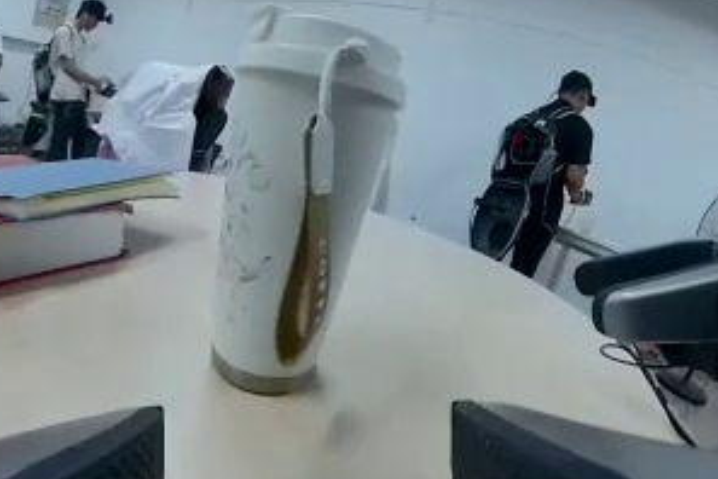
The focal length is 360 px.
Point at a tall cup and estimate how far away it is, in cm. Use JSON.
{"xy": [293, 211], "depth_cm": 17.0}
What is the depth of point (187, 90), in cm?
101.7
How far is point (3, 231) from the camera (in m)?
0.217
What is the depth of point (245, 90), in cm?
16.2
